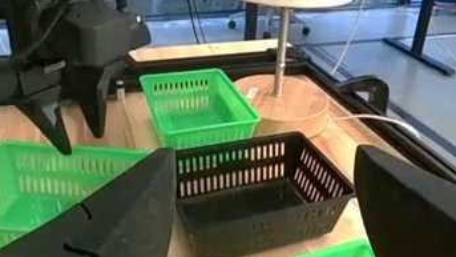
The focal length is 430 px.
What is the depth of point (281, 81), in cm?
58.4
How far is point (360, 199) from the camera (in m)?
0.101
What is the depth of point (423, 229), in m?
0.075
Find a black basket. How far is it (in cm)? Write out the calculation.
Pixel: (263, 191)
Opposite edges: (252, 140), (276, 247)
Apparent size = √((276 − 252)² + (247 − 140)²) = 110 px
Physical size ≈ 10.9 cm
Depth = focal length × physical size ÷ apparent size = 430 × 10.9 ÷ 110 = 42.6 cm
